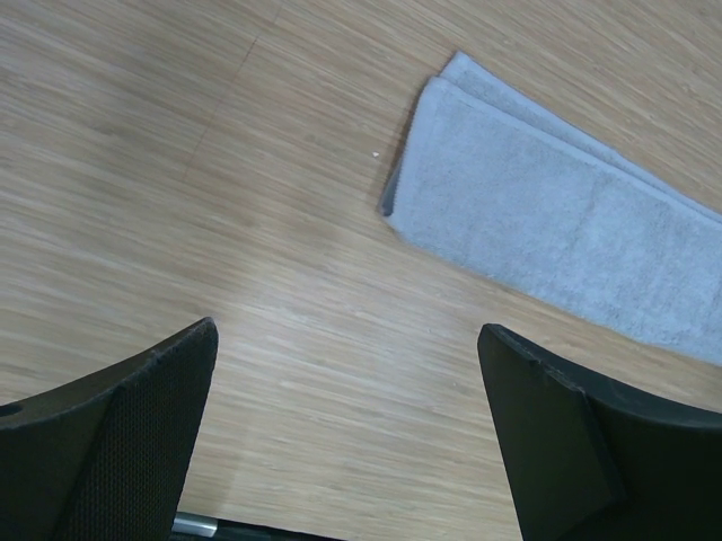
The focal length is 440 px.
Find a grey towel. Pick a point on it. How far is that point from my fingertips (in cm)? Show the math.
Where the fingertips would meet: at (352, 327), depth ≈ 14.9 cm
Grey towel: at (502, 191), depth ≈ 33.9 cm
Ahead = object depth - fingertip depth = 33.9 - 14.9 = 19.0 cm
Right of the fingertips ≈ 11.1 cm
Down from the fingertips ≈ -8.1 cm
Straight-line distance = sqrt(ahead^2 + right^2 + down^2) = sqrt(19.0^2 + 11.1^2 + (-8.1)^2) = 23.4 cm
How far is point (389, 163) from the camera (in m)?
0.315
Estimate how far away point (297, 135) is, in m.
0.296
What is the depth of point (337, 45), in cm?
29.2
